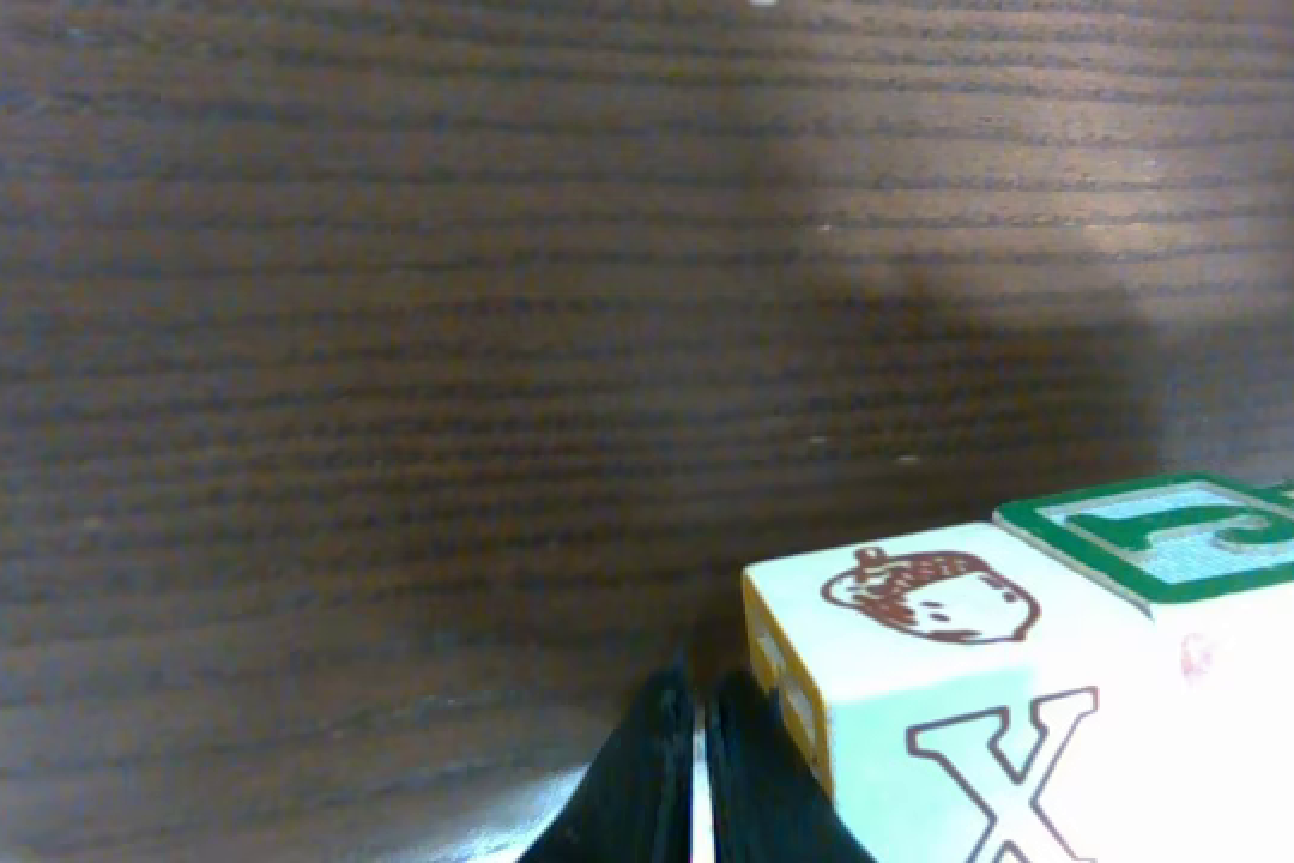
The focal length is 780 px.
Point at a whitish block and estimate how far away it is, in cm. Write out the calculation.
Position in the image: (954, 662)
Edge pixels: (775, 692), (1161, 692)
Size in the image = 1161 - 775 = 386 px
Real size ≈ 3.6 cm
Distance = focal length * real size / size in the image = 780 * 3.6 / 386 = 7.3 cm
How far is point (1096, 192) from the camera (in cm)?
10.7
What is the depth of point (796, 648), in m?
0.074
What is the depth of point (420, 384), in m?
0.084
